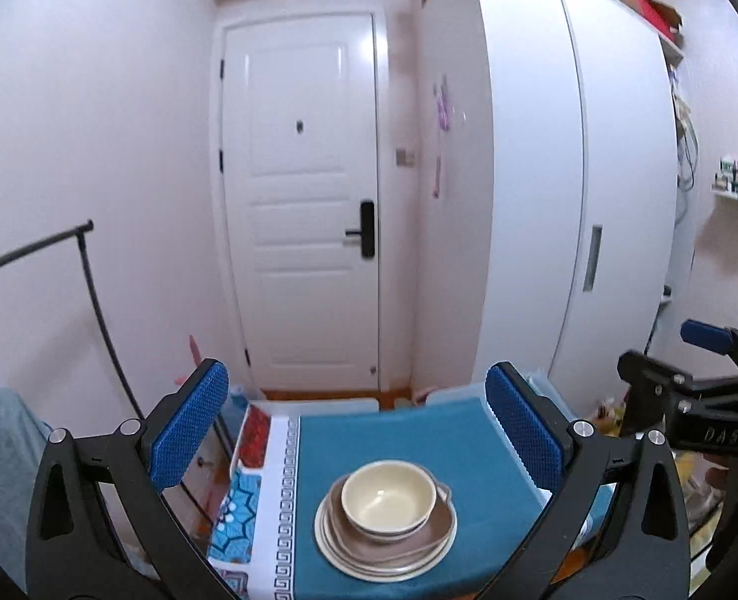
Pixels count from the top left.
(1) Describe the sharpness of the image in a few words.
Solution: Slightly soft and blurry
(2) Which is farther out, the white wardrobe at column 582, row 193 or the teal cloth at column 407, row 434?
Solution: the white wardrobe
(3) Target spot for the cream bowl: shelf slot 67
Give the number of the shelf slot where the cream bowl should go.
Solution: The cream bowl should go in shelf slot 67.
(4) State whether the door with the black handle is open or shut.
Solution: Shut
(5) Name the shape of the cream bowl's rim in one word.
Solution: Round
